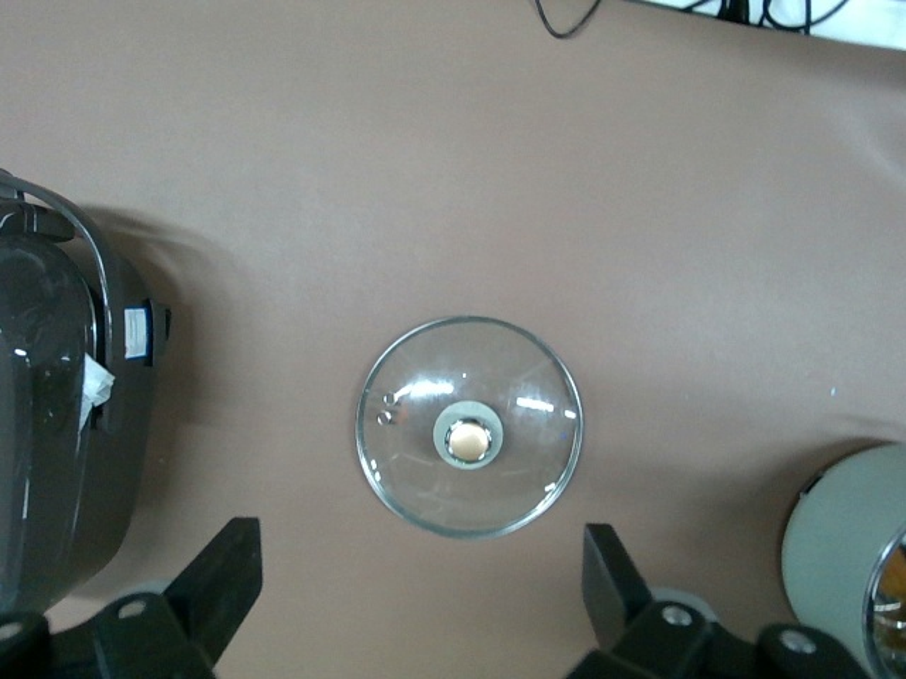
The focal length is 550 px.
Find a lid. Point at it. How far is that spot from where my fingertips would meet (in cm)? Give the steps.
Where the fingertips would meet: at (423, 552), depth ≈ 16.4 cm
Lid: at (469, 425), depth ≈ 52.7 cm
Forward = object depth - fingertip depth = 52.7 - 16.4 = 36.3 cm
Right of the fingertips ≈ 2.2 cm
Down from the fingertips ≈ 1.4 cm
Total distance = √(forward² + right² + down²) = √(36.3² + 2.2² + 1.4²) = 36.4 cm
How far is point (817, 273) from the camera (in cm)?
58.4
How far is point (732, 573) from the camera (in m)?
0.597
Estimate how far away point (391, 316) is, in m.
0.579
